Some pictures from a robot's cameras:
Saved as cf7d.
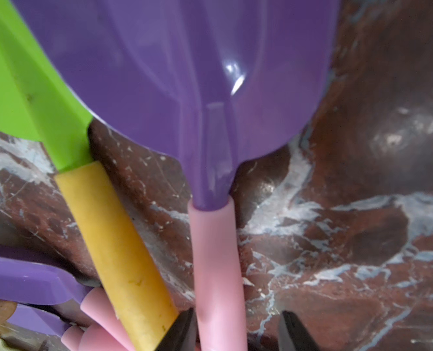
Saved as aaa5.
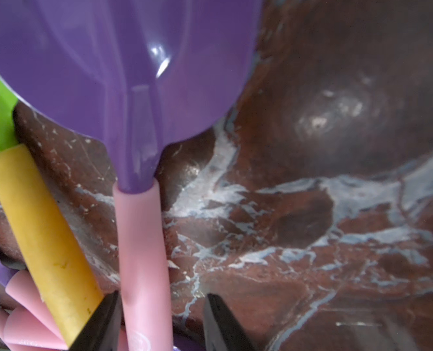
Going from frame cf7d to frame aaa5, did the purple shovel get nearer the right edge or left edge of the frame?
left edge
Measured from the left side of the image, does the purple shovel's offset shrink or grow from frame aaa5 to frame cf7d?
grow
